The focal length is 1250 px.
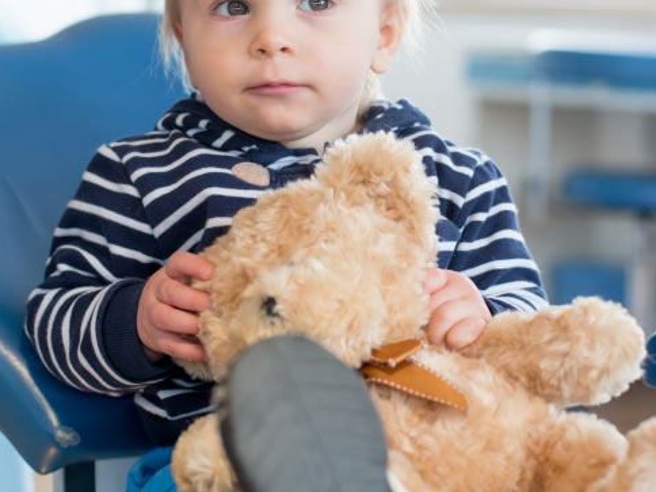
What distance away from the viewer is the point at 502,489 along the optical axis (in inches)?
27.8

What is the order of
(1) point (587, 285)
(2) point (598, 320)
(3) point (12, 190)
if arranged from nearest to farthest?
(2) point (598, 320) < (3) point (12, 190) < (1) point (587, 285)

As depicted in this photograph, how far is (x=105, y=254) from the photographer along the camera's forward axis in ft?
3.27

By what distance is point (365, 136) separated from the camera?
77 centimetres

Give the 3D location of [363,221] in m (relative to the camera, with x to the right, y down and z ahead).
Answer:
(0.02, -0.01, 0.73)

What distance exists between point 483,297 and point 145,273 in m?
0.28

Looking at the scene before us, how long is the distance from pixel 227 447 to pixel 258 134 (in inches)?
18.5

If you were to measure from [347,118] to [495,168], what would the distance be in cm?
13

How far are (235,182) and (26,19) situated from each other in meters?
2.40

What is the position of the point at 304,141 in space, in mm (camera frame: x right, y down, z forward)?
(-19, -85, 1019)

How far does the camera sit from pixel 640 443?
653 millimetres

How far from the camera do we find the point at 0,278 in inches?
41.8

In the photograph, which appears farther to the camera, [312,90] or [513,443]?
[312,90]

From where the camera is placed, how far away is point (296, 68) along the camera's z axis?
0.93 metres

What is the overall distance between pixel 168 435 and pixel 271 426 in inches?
18.4

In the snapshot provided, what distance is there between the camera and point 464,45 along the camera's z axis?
12.0 ft

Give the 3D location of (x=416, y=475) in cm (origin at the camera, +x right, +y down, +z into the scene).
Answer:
(5, 13, 69)

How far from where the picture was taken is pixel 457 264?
1.00 m

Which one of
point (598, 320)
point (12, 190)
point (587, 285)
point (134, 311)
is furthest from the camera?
point (587, 285)

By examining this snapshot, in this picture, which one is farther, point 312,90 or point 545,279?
point 545,279

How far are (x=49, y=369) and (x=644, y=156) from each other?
3.20 m

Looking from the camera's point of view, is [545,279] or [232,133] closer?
[232,133]

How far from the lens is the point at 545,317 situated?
2.45 feet
